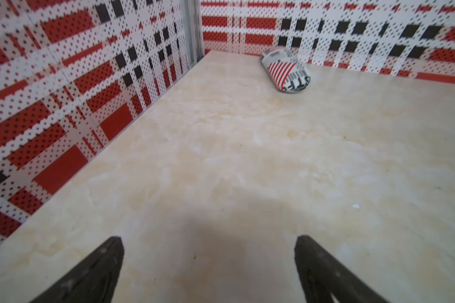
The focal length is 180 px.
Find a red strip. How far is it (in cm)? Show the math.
Pixel: (95, 48)
Edge pixels: (63, 64), (102, 44)
Size in the image = √((102 − 63)² + (64 − 44)²) = 44 px
Real size ≈ 6.4 cm
Distance = focal length × real size / size in the image = 180 × 6.4 / 44 = 26.2 cm
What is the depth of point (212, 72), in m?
0.408
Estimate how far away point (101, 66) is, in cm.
29.4
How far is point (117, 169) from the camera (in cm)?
24.4
